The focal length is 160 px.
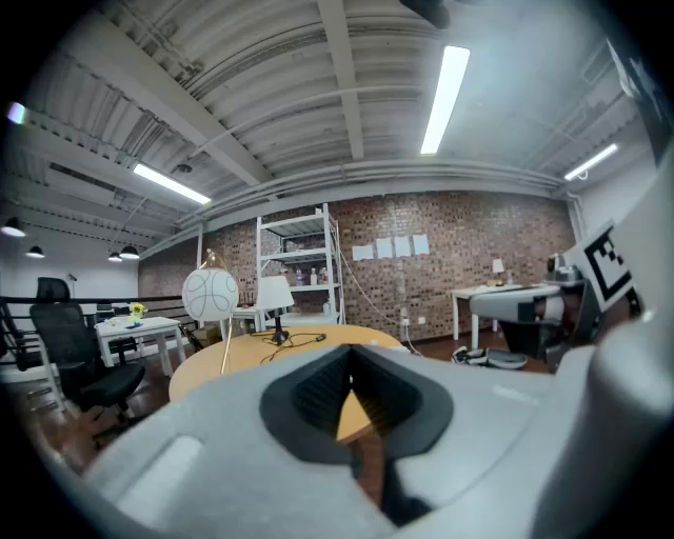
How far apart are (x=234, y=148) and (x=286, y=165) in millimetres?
812

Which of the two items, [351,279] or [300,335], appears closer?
[300,335]

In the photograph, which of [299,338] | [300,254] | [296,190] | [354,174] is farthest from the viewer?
[296,190]

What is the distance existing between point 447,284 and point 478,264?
58.8 centimetres

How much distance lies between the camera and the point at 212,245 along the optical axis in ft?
8.199

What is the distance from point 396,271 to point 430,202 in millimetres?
1120

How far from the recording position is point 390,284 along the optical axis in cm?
201.6

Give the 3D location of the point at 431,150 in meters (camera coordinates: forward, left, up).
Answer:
(1.264, -0.913, 1.202)

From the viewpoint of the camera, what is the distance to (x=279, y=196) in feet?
7.721

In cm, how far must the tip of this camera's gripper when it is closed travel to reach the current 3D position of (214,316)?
30.8

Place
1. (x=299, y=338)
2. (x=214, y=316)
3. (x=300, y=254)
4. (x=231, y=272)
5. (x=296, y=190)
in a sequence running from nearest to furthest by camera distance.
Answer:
(x=214, y=316) → (x=299, y=338) → (x=300, y=254) → (x=296, y=190) → (x=231, y=272)

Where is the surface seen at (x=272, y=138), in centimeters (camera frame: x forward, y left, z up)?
(149.8, 84.1, 155.9)

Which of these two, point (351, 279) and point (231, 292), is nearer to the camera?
point (231, 292)

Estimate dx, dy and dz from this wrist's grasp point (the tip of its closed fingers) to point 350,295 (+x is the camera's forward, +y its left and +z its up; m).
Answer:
(1.986, -0.104, -0.326)

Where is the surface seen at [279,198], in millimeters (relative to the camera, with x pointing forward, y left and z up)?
(2367, 1021, 1131)

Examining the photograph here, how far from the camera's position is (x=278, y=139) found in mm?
1532

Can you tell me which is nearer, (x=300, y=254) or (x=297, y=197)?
(x=300, y=254)

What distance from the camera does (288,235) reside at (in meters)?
2.221

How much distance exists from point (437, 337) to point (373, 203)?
6.788ft

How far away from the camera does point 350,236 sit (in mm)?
2153

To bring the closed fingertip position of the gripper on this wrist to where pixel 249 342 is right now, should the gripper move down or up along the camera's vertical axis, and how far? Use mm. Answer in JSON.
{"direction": "down", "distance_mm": 354}

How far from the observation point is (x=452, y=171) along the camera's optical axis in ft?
5.401

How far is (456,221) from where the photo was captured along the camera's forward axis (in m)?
1.913

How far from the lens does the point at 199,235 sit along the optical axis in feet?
8.003

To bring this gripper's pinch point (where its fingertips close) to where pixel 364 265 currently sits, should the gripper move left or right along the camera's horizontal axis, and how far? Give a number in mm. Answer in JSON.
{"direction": "right", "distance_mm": 301}

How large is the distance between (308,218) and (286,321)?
1180 mm

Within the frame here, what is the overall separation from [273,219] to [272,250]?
514mm
